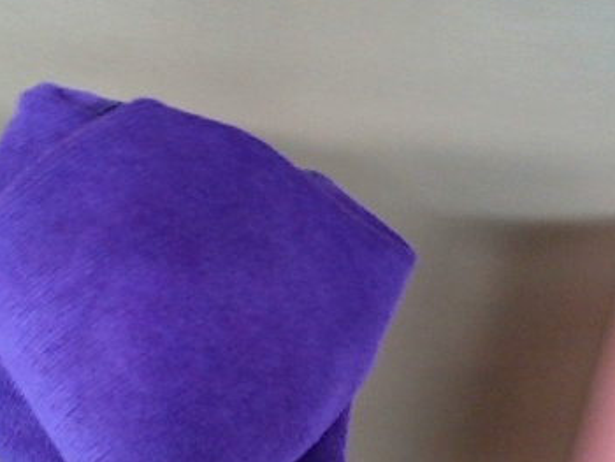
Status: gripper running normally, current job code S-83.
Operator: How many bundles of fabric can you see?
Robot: There is one bundle of fabric.
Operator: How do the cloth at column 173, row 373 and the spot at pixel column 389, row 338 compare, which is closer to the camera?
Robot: cloth at column 173, row 373
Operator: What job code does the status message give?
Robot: The current job code is S-83.
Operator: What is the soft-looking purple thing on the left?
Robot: A folded piece of cloth.
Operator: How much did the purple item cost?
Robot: I can't tell its price from the photo.
